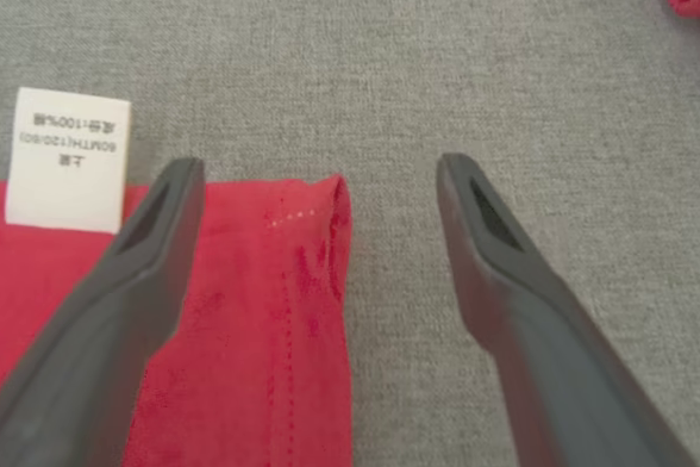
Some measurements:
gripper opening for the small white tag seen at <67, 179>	26 mm
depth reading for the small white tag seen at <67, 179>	136 mm
